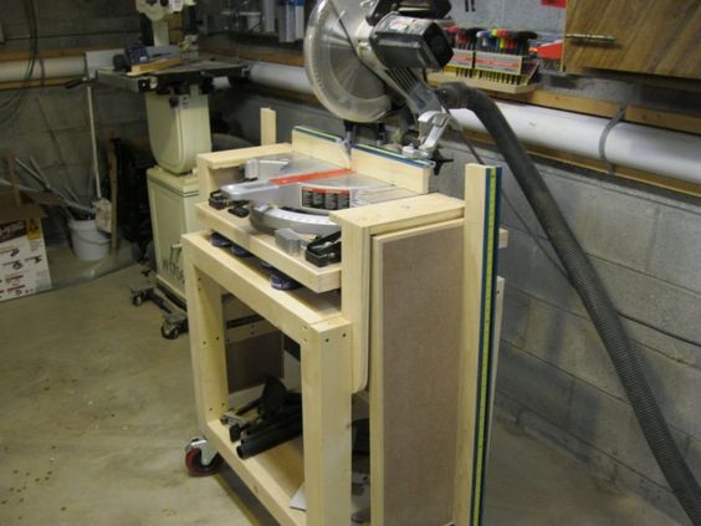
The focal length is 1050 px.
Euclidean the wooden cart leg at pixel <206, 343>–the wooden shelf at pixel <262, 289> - 0.55 m
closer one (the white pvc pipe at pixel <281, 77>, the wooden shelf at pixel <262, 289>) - the wooden shelf
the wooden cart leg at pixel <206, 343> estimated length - 0.60 m
